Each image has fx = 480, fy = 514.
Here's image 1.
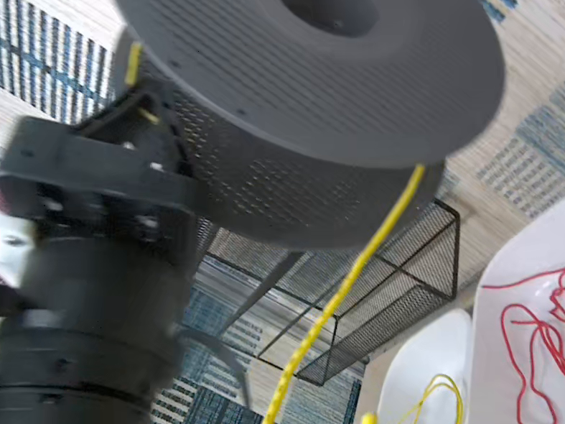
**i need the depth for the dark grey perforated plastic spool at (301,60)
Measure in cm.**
21.7

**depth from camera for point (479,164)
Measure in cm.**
55.1

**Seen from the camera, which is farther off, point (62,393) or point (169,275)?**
point (169,275)

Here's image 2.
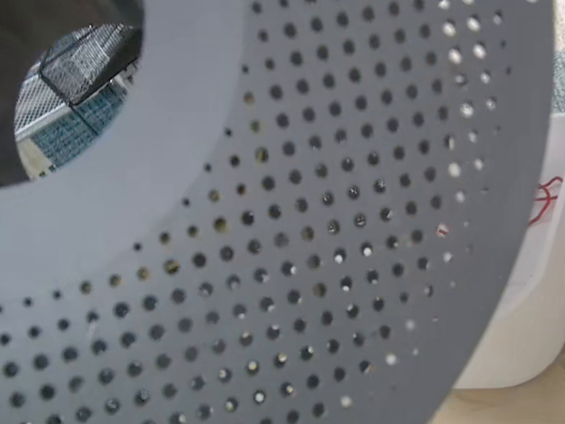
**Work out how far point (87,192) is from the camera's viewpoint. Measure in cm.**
7.6

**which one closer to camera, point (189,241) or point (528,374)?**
point (189,241)

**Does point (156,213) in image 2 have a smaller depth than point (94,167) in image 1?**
yep

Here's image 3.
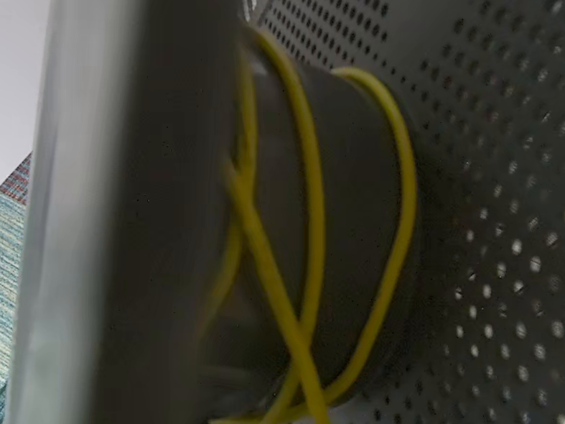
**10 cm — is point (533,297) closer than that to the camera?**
yep

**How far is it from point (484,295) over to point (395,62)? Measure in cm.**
5.4

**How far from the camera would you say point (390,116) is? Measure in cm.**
10.5

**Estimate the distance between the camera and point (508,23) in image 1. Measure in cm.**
44.8

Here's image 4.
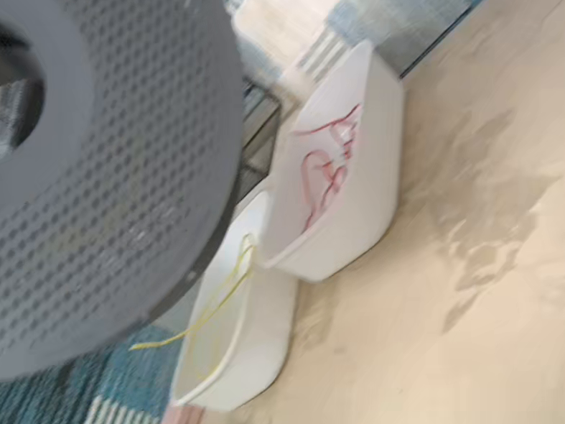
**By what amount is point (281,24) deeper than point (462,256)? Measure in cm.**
28.7

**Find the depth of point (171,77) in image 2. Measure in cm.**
7.8

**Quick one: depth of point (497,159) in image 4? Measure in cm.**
35.1

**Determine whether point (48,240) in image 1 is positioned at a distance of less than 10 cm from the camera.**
nope

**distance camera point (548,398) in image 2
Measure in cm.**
26.7

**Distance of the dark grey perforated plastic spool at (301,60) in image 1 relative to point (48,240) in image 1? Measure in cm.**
12.0

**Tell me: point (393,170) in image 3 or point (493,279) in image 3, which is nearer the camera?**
point (493,279) in image 3

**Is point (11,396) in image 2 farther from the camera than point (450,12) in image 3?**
nope

